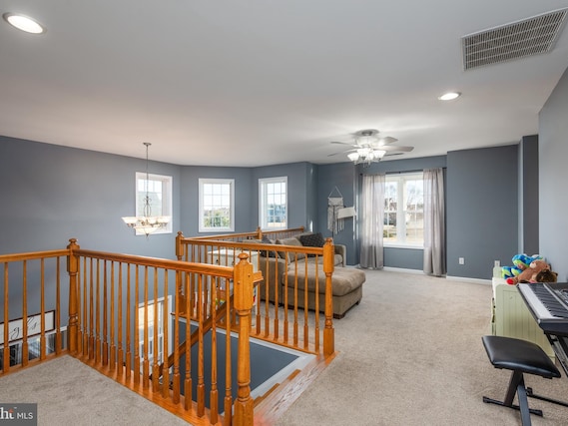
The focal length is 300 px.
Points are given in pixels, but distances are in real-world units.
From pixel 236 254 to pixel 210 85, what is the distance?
204 cm

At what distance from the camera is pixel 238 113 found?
3399 millimetres

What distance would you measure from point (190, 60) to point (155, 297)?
173 centimetres

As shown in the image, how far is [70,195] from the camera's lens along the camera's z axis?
5.03m

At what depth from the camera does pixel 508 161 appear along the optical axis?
16.8 ft

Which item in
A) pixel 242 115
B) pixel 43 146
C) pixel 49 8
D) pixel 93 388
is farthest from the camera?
pixel 43 146

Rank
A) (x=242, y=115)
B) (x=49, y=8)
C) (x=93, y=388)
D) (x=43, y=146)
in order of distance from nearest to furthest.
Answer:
1. (x=49, y=8)
2. (x=93, y=388)
3. (x=242, y=115)
4. (x=43, y=146)

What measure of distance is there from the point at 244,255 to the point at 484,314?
3557mm

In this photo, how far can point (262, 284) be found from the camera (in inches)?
174

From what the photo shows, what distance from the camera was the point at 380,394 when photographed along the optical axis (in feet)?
7.06

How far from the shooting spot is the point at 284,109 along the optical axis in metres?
3.27

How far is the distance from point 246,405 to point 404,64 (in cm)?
258

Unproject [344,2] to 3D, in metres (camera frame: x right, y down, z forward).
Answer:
(0.33, -1.13, 1.61)

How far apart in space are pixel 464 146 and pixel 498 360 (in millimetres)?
4372

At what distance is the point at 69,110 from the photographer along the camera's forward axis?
3.26 m

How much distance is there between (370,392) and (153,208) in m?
5.69

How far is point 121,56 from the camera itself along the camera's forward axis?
2.15 metres

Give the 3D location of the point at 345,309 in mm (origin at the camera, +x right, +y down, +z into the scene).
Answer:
(772, 1205, 3739)

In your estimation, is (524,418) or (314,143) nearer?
(524,418)

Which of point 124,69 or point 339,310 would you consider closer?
point 124,69

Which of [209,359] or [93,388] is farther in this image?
[209,359]

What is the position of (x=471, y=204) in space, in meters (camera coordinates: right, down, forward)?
(3.38, -0.16, 5.38)

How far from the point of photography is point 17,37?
1.92 metres
